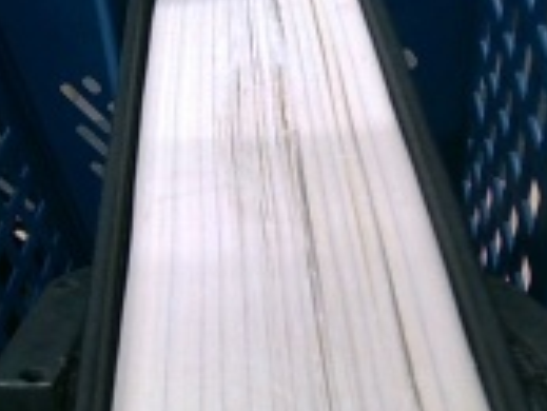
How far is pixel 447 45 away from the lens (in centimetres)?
23.7

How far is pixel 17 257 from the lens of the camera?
9.86 inches

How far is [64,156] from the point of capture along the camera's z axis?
279 mm

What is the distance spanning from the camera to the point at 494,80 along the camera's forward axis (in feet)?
0.639

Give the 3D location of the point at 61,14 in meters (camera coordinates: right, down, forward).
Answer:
(-0.073, -0.066, 0.238)

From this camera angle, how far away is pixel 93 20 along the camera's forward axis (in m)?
0.239

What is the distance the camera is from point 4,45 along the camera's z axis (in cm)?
24.4

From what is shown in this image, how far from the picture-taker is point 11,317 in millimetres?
246

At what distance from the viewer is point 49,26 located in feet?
0.792

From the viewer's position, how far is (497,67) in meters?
0.190

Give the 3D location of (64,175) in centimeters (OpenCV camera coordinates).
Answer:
(-8.8, -1.3, 28.4)

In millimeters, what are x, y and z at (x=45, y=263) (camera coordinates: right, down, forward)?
(-94, 24, 275)
